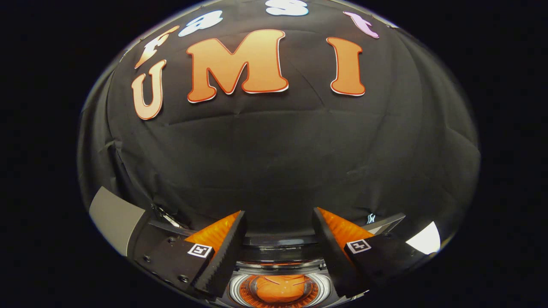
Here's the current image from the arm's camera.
What's the z-distance of the black cloth wall at (278,163) from the camera in cm? approx. 58.9 cm
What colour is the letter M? Orange
Compute the depth of the spot at pixel (380,154) in camera coordinates. [cm] approx. 61.9 cm
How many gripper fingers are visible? There are two gripper fingers.
Which is at a greater distance from the camera, the spot at pixel (269,96) or the spot at pixel (268,132)? the spot at pixel (268,132)
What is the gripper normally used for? Grasping and holding objects
